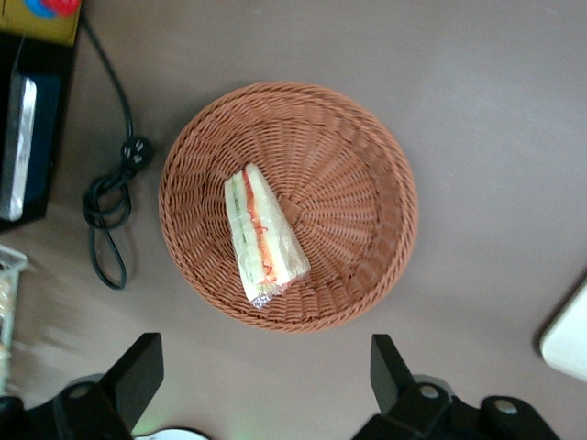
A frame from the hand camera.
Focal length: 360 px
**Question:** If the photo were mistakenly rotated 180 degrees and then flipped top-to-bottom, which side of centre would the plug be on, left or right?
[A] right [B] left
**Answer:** [A] right

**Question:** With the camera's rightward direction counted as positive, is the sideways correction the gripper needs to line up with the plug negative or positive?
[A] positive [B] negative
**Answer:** [B] negative

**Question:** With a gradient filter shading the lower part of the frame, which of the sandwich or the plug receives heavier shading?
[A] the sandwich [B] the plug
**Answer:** [A] the sandwich

